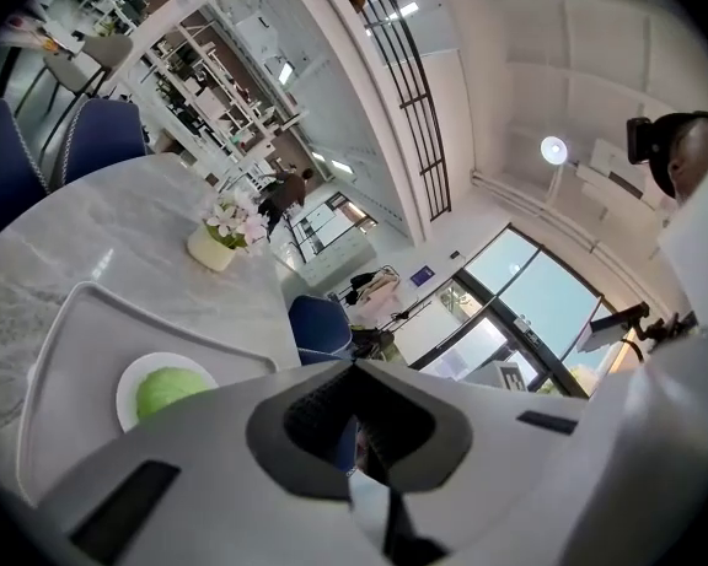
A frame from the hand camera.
If you measured straight from the spot at (495, 187) to the spot at (262, 346) with a ruler, what would you get? No need to be exact. Spell it out. five hundred sixteen centimetres
If you measured straight from the spot at (407, 199) to the spot at (412, 183) with a ruler, what would you get? No need to be exact. Spell it out. thirty-three centimetres
If you measured straight from the spot at (516, 321) to the spot at (518, 252) with a ruler, what would you get? No need to be exact. Spell it out. one hundred fifty-one centimetres
Could you estimate how far the spot at (262, 346) is from the camera? No need to be exact. Spell it out. forty-three centimetres
The spot at (518, 252) is how far from the camera? No need to be exact. Spell it out. three hundred nineteen centimetres
